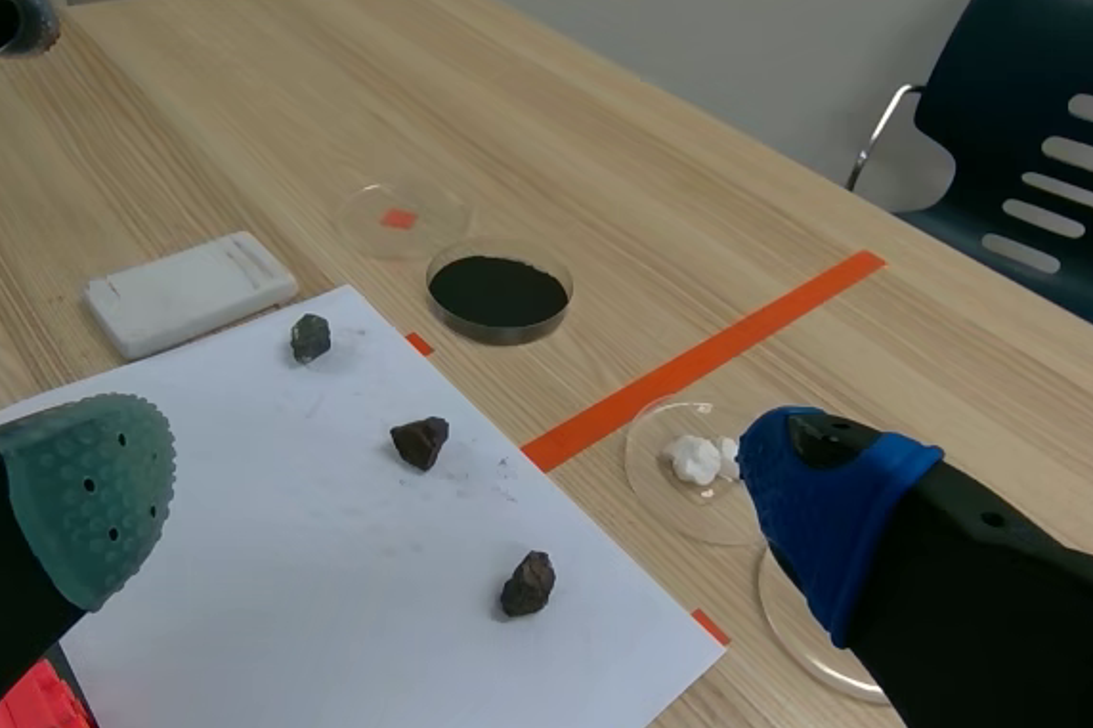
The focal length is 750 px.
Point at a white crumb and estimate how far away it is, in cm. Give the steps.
Position in the image: (694, 455)
Opposite edges: (669, 460), (721, 460)
Size in the image = 721 − 669 = 52 px
Real size ≈ 2.6 cm
Depth = focal length × real size ÷ size in the image = 750 × 2.6 ÷ 52 = 37.5 cm
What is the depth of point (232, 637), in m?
0.301
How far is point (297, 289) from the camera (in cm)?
43.8
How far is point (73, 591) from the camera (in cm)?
9.3
